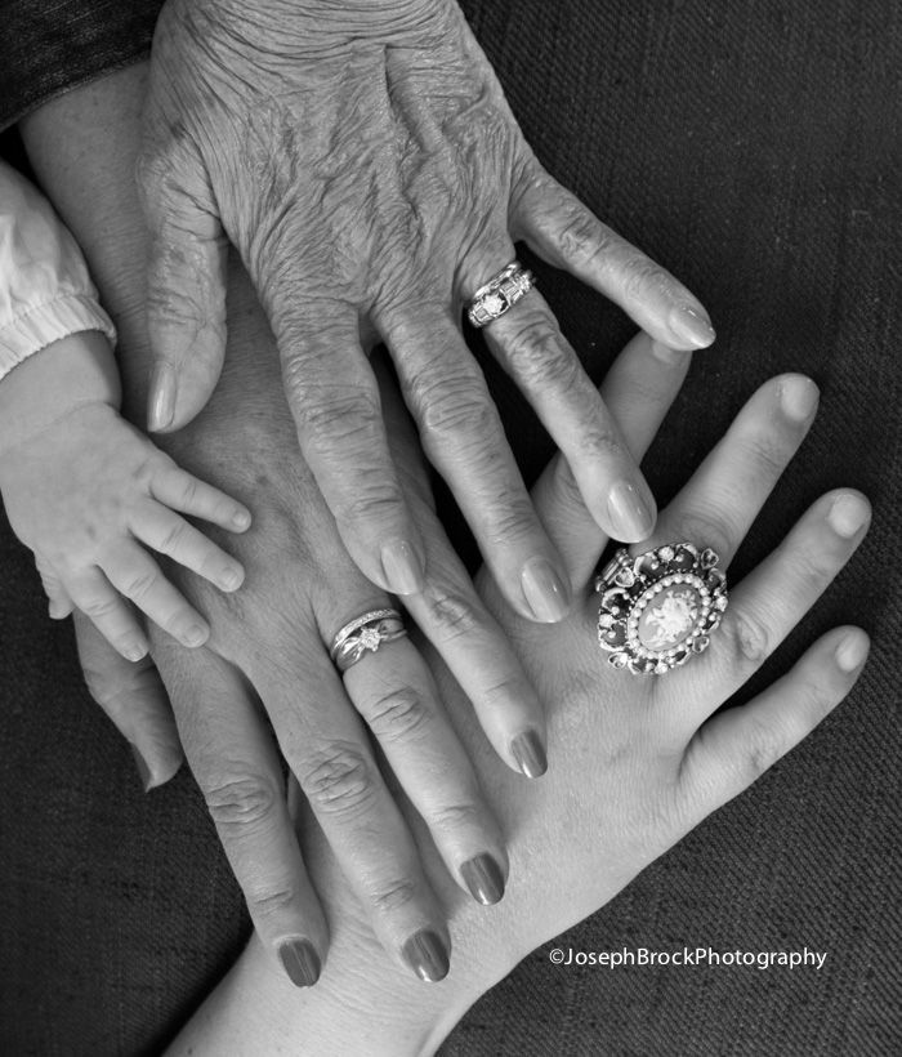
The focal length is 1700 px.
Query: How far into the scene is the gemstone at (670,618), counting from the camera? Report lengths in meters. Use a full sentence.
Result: The depth of the gemstone at (670,618) is 0.395 meters.
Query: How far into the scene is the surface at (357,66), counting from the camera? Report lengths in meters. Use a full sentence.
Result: The depth of the surface at (357,66) is 0.393 meters.
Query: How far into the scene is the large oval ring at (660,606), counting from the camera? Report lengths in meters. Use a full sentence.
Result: The depth of the large oval ring at (660,606) is 0.394 meters.
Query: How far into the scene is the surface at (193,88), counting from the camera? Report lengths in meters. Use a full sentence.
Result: The depth of the surface at (193,88) is 0.393 meters.
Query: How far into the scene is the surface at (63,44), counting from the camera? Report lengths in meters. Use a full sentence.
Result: The depth of the surface at (63,44) is 0.425 meters.
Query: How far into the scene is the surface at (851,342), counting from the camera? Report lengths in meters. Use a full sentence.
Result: The depth of the surface at (851,342) is 0.404 meters.
